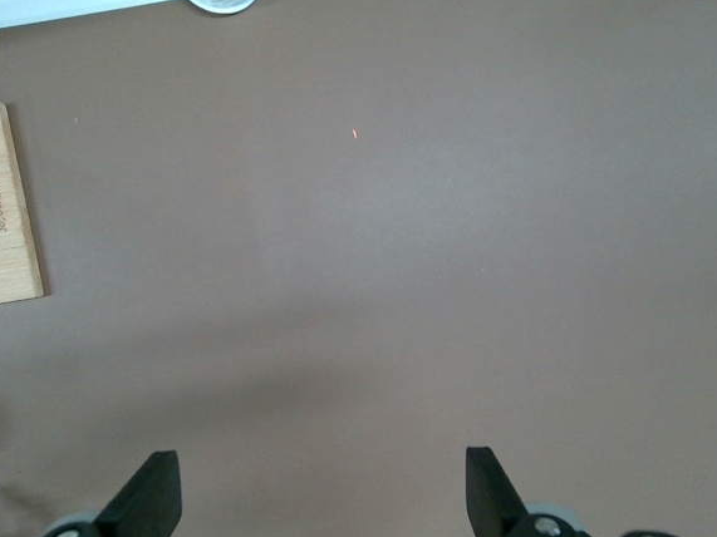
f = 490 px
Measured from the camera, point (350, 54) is 59.0 centimetres away.
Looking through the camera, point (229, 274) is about 59.8 centimetres away.
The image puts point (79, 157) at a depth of 59.0 centimetres.
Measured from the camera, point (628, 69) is 59.5 centimetres away.
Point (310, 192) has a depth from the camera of 59.6 centimetres.
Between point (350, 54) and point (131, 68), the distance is 26.6 centimetres.
